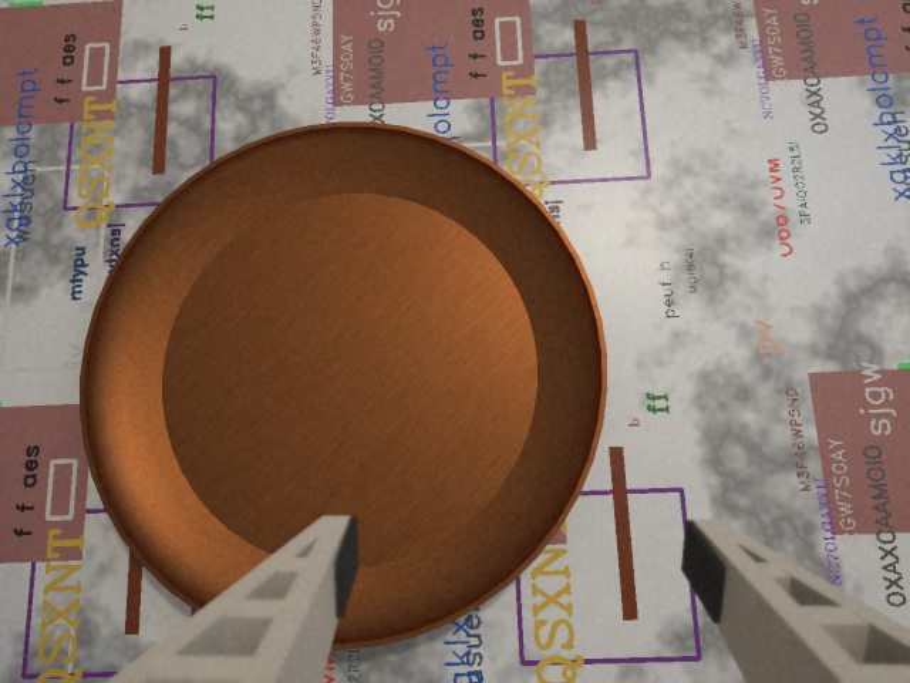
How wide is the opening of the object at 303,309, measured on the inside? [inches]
7

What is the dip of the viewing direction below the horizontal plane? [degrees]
79

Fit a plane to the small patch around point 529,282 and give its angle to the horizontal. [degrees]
21

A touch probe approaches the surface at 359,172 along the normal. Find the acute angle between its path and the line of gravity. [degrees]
22

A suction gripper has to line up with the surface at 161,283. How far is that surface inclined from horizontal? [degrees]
24

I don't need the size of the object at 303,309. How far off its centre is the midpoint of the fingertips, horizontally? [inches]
3

